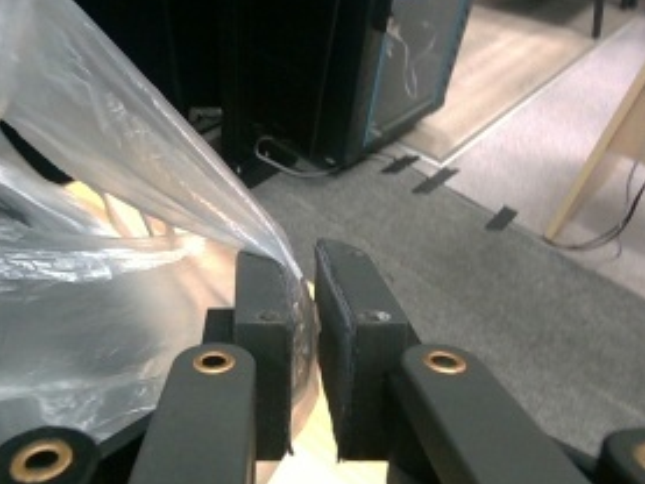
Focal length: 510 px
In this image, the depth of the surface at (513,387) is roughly 1.25 m.
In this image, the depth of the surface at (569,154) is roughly 1.99 m.
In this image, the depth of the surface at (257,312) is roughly 0.09 m.
